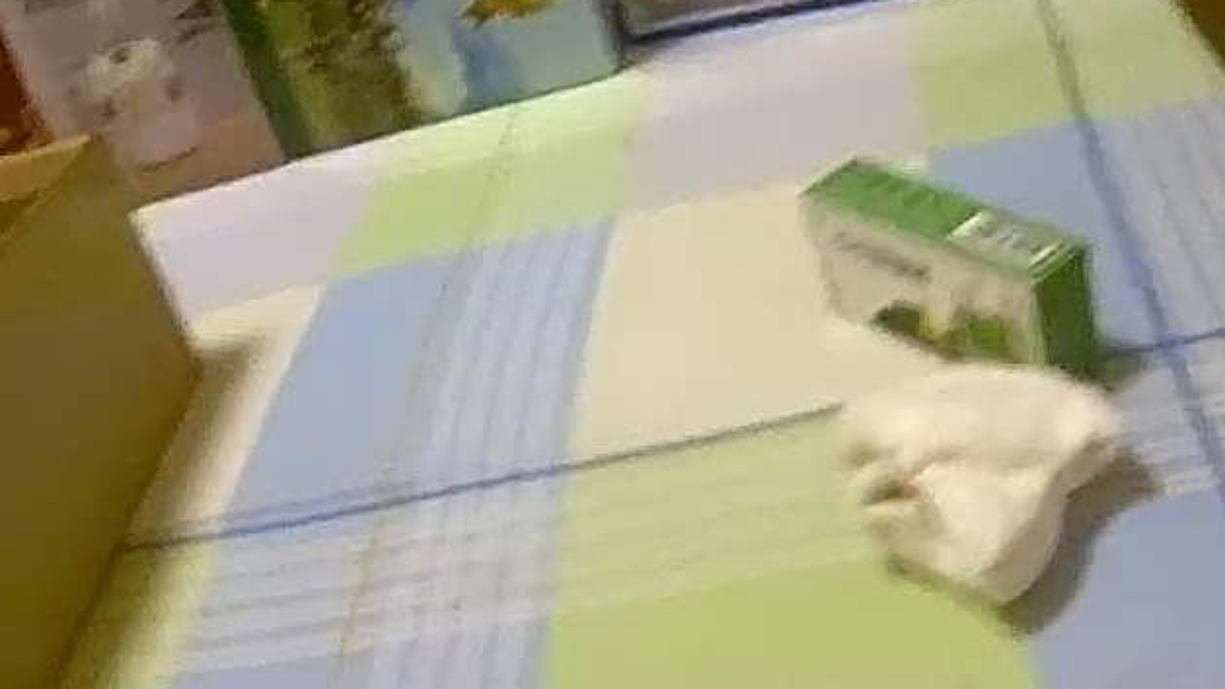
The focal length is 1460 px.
<question>In this gripper camera view, is the white cloth at pixel (974, 454) narrow enough to fit between fingers that open to 20 centimeters? Write 1 for yes and 0 for no.</question>
<answer>1</answer>
<question>Up or down in the image: which way must the white cloth at pixel (974, 454) move to reach the small green-white box at pixel (974, 279)?</question>
<answer>up</answer>
<question>camera fixed. does the white cloth at pixel (974, 454) move left or right to get centred horizontally?</question>
<answer>left</answer>
